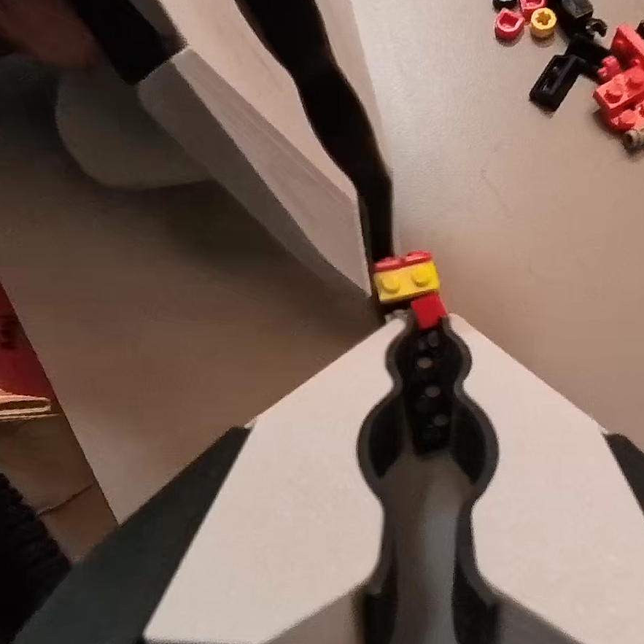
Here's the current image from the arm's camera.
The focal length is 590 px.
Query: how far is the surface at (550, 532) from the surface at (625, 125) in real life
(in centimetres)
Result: 13.7cm
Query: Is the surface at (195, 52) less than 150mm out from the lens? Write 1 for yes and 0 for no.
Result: 1
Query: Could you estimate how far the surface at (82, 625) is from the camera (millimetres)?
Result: 69mm
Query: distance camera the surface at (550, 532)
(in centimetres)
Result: 7.1cm
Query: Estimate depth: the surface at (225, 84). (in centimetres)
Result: 11.4cm
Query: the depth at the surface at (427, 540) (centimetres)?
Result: 14.2cm
